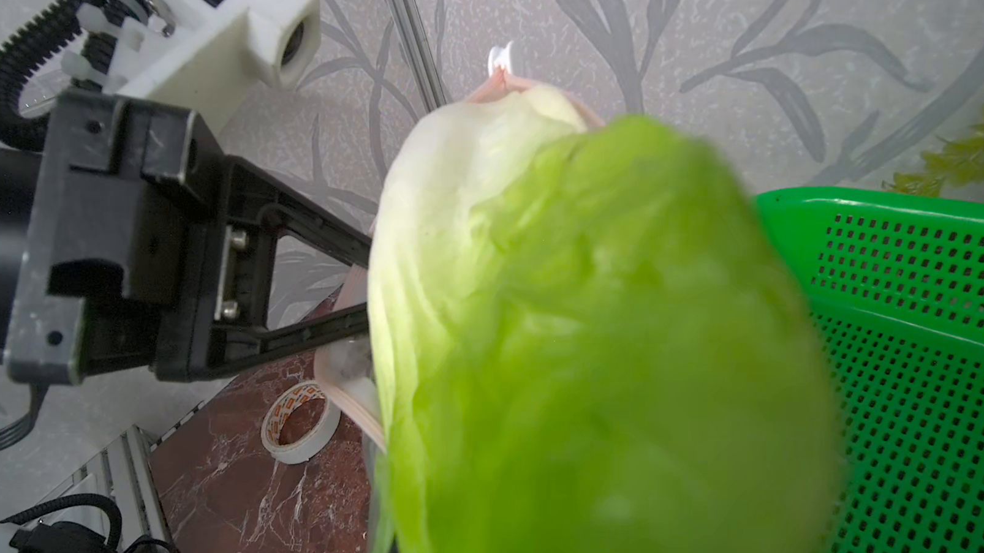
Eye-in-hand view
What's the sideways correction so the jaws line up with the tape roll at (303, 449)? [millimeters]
156 millimeters left
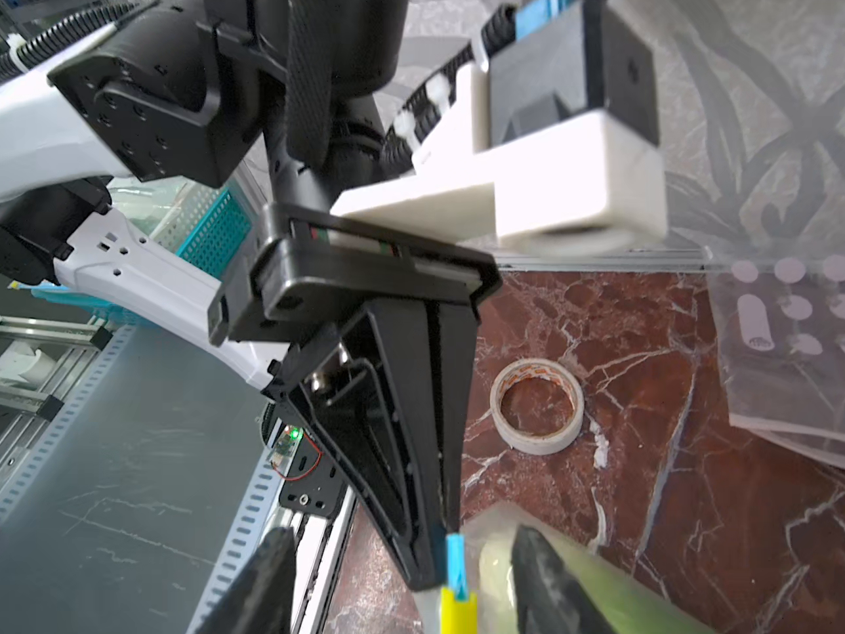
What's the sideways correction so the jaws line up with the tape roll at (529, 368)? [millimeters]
141 millimeters right
